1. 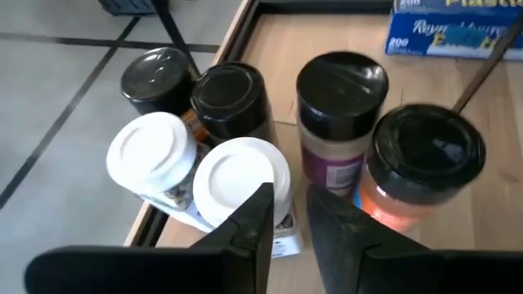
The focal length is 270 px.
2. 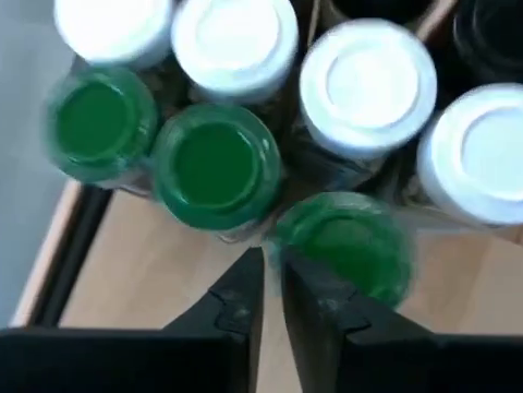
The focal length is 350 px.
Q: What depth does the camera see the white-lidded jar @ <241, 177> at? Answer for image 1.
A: approximately 4.5 inches
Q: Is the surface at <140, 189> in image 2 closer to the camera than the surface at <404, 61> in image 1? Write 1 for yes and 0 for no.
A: 1
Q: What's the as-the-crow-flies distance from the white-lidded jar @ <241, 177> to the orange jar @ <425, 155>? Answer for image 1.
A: approximately 3.1 inches
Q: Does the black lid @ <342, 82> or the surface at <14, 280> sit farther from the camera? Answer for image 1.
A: the surface at <14, 280>
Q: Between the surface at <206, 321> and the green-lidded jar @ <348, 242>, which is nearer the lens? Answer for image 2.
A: the surface at <206, 321>
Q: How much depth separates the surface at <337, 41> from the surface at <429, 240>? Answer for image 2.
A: approximately 5.6 inches
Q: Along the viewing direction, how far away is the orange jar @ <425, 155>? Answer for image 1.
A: approximately 4.3 inches
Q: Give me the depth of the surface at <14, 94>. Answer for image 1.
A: approximately 66.4 inches
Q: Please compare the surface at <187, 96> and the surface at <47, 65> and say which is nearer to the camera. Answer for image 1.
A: the surface at <187, 96>
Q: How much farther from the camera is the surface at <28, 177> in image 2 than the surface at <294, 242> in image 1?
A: 36.4 inches
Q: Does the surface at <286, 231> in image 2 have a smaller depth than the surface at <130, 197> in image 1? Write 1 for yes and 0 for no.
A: 1
